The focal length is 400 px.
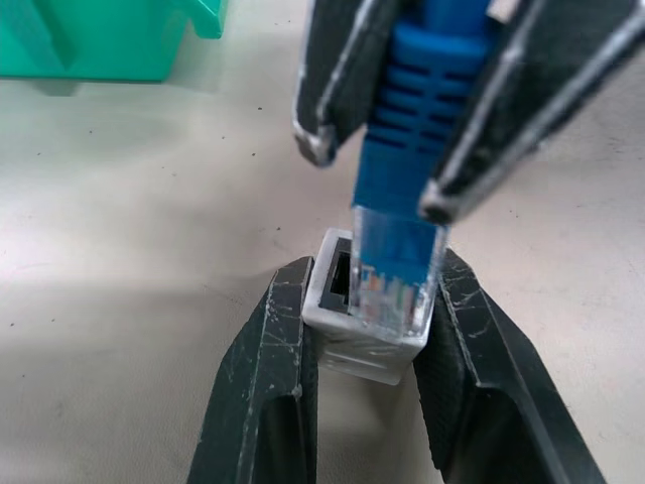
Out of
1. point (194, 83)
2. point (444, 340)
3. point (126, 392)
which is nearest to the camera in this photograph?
point (444, 340)

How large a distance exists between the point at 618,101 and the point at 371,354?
140mm

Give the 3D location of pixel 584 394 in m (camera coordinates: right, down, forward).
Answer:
(0.057, 0.033, 0.086)

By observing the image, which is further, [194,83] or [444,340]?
[194,83]

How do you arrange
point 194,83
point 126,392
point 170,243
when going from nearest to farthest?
point 126,392
point 170,243
point 194,83

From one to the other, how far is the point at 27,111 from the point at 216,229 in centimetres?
8.6

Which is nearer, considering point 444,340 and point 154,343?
point 444,340

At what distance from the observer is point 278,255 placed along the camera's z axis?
0.346 ft

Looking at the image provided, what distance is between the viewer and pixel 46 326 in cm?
9.5

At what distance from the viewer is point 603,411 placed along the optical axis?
0.275 ft

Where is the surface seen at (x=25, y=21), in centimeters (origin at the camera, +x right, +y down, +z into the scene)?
(-8.6, -6.4, 11.4)

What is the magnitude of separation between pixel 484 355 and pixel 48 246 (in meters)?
0.111

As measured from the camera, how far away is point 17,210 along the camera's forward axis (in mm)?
113

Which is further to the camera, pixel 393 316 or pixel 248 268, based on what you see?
pixel 248 268

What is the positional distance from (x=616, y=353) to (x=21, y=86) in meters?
0.201

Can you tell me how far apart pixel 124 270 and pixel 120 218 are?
0.018 meters

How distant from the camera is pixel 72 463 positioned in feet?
0.261

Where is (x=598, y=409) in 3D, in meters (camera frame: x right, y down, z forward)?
(0.059, 0.036, 0.084)

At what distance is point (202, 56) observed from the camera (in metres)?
0.153

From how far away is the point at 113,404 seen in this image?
0.280ft

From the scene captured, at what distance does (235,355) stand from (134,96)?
11.7 centimetres

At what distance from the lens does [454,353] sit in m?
0.061

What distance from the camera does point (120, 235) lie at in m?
0.109
